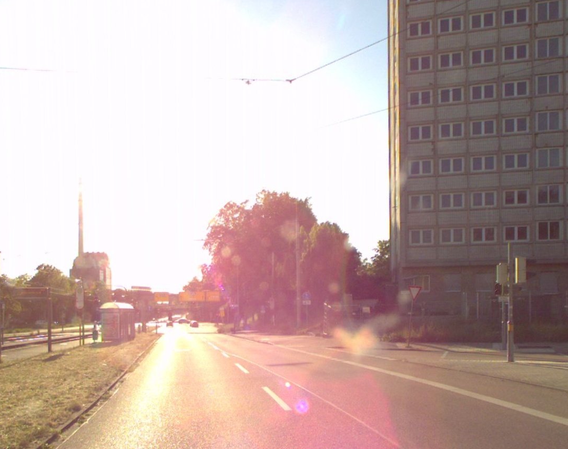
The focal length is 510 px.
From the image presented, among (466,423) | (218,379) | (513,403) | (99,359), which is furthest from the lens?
(99,359)

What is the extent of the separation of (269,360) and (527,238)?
3034 cm

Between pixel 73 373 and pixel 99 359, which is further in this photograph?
pixel 99 359

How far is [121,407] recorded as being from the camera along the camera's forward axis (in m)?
8.29

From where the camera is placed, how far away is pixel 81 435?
6138 millimetres

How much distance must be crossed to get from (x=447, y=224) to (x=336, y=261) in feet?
30.3

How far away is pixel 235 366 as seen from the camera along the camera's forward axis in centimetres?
1543

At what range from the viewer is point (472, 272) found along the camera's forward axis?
40.9 m

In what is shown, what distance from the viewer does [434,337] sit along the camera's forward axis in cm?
2575

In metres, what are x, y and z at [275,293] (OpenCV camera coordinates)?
(-1.11, 7.40, 54.98)

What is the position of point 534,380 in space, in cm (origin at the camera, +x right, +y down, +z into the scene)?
(492, 309, 1028)

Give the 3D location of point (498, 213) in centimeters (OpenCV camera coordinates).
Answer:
(1605, -58, 4128)

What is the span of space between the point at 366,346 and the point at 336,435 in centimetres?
1878

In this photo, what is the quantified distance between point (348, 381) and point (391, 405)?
3164mm

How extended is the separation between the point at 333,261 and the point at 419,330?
18.4 metres

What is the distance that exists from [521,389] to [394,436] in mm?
4422

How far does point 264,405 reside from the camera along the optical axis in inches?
330

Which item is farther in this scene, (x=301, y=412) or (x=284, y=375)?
(x=284, y=375)

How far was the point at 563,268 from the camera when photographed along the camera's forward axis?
40.0 metres

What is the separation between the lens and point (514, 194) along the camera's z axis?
1636 inches

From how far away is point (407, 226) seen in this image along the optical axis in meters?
42.1

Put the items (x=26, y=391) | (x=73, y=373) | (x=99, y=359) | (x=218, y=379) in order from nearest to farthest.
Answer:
(x=26, y=391)
(x=218, y=379)
(x=73, y=373)
(x=99, y=359)

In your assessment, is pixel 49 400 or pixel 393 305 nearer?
pixel 49 400
